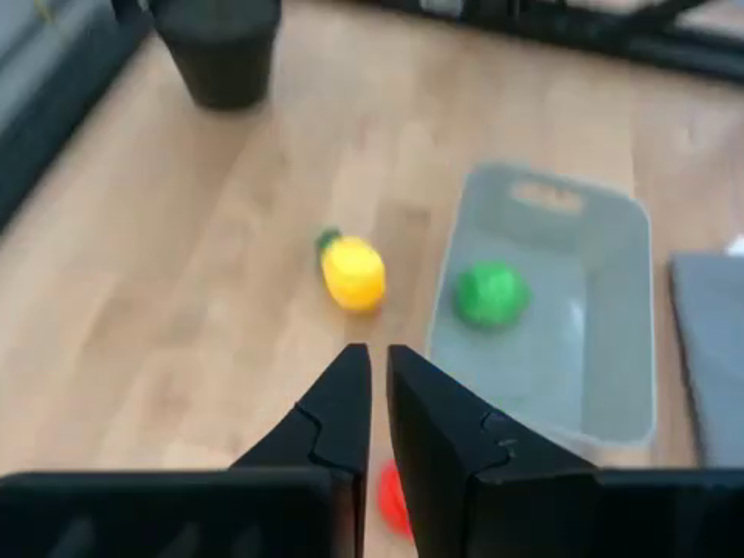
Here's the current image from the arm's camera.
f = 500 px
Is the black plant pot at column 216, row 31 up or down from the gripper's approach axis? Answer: up
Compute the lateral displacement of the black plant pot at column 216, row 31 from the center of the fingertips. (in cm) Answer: left: 11.1
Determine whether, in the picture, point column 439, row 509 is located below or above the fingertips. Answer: below
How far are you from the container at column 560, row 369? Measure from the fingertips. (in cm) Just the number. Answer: 32.6
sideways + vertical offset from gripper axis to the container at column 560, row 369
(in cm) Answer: right: 16.3, down: 13.9
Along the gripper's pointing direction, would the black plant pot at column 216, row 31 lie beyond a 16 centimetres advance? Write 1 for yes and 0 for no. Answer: 1
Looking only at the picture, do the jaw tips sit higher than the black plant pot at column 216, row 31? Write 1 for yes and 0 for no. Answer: 0
